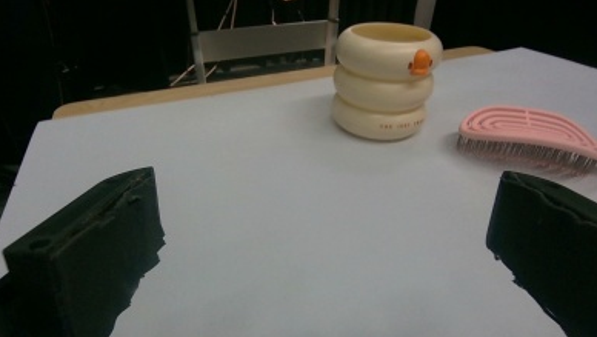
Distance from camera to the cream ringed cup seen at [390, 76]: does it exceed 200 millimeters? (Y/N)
Y.
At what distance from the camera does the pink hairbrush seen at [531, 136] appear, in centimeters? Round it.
It's about 30 centimeters away.
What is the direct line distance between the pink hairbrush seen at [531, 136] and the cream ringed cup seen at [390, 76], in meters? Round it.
It's about 0.14 meters.
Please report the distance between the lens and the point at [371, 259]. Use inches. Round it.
That's 9 inches.
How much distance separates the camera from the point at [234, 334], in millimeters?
Somewhere near 181 millimeters.
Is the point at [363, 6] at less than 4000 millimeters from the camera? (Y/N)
Y.
